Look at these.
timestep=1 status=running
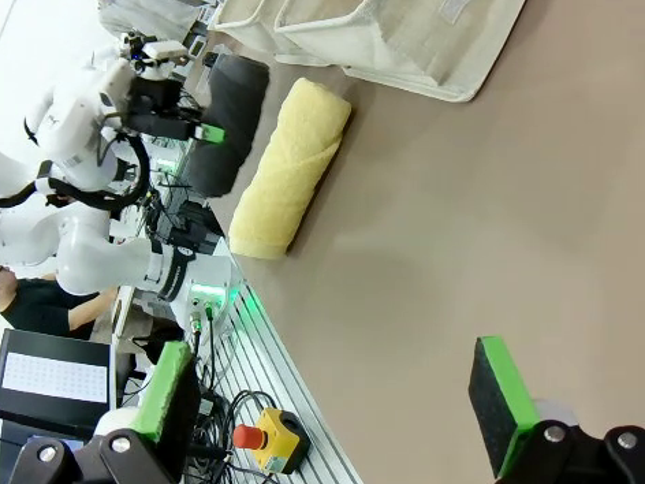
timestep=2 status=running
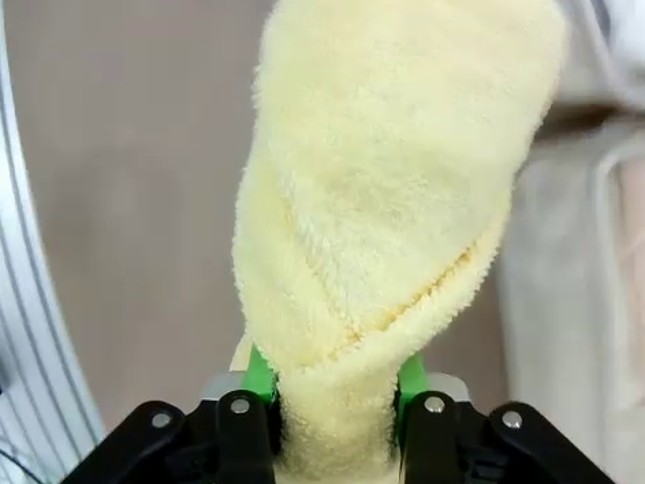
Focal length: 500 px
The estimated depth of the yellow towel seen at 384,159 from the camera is 10 cm.
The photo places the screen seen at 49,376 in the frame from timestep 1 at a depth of 119 cm.
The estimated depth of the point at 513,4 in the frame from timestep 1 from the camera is 38 cm.
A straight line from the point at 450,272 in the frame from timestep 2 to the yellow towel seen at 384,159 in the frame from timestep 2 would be 3 cm long.
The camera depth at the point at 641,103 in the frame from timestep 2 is 21 cm.
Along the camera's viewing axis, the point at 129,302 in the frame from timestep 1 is 224 cm out.
